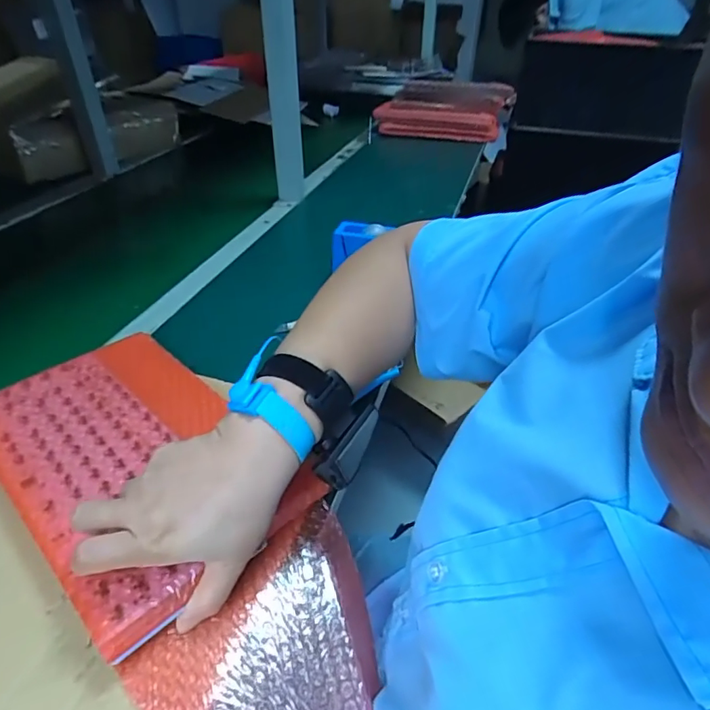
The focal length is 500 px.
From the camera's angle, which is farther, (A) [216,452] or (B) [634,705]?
(A) [216,452]

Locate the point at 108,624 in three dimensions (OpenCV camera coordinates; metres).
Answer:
(-0.155, 0.170, 0.315)

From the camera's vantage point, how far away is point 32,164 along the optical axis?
103.4 cm

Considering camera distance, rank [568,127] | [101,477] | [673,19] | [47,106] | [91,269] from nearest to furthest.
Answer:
[101,477], [91,269], [47,106], [568,127], [673,19]

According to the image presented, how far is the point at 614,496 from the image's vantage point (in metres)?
0.21

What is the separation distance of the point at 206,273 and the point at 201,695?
570 mm

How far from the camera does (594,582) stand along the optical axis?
0.20 m

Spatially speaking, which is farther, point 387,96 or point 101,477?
point 387,96

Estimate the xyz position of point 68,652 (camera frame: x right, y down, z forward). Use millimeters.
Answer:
(-188, 195, 329)

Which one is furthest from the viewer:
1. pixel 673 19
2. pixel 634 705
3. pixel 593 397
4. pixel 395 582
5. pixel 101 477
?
pixel 673 19

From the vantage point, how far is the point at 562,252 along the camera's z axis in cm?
30.3

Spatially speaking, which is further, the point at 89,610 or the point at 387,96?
the point at 387,96

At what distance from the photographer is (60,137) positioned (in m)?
1.04

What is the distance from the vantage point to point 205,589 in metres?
0.33

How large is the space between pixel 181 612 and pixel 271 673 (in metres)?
0.07

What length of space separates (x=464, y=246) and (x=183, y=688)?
35.3cm

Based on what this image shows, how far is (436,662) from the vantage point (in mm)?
244

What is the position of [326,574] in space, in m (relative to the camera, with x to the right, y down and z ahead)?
(-0.021, 0.166, 0.380)

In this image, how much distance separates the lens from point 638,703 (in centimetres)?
17.1

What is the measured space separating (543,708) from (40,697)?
11.76 inches

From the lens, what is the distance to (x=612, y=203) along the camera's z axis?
279 millimetres

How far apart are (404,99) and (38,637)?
4.647ft

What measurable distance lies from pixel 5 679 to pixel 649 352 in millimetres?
418
